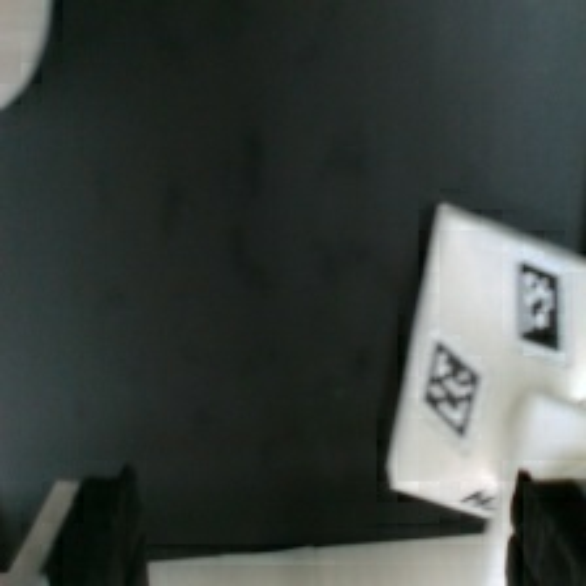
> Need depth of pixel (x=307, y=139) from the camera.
18.0 centimeters
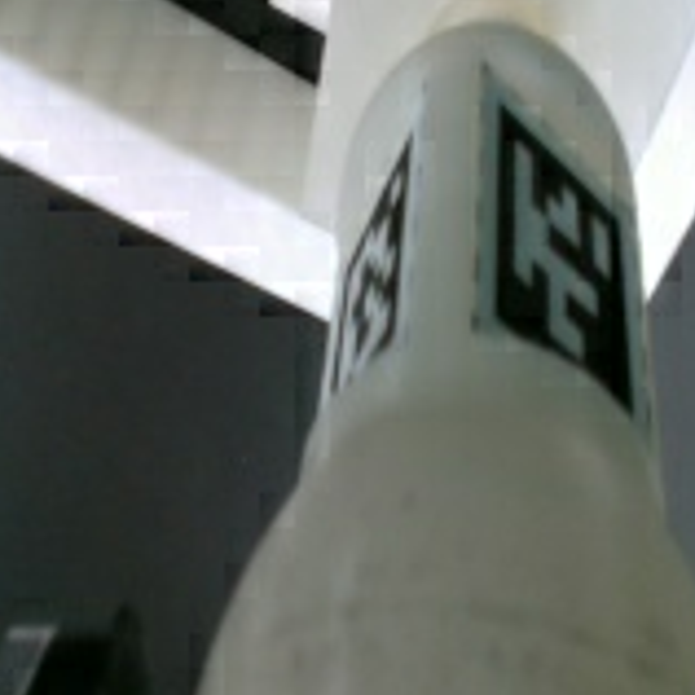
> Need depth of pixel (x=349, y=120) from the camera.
12.5 centimeters
